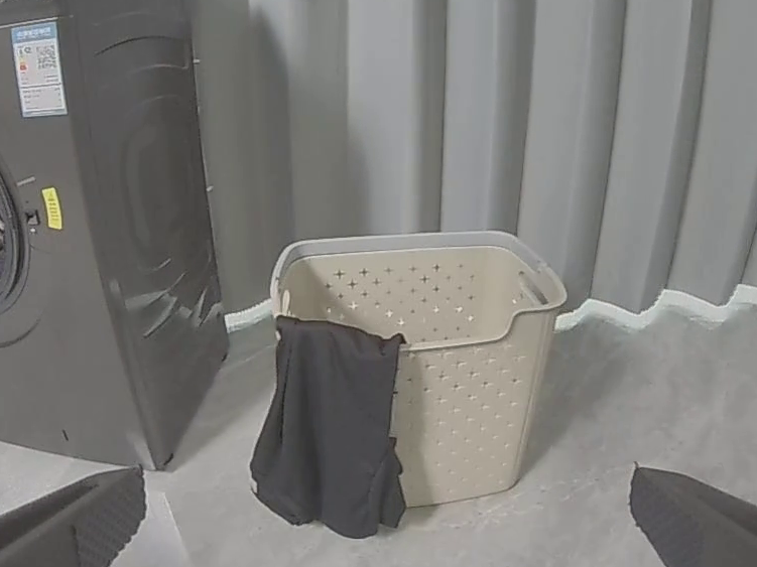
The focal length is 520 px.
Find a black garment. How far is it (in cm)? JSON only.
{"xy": [325, 455], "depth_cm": 61.6}
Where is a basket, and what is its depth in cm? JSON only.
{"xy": [472, 305], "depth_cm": 89.1}
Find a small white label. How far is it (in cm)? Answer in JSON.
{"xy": [35, 42], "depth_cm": 53.7}
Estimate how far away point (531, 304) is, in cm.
77.2
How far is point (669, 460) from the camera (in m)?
0.788
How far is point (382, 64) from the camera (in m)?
1.077
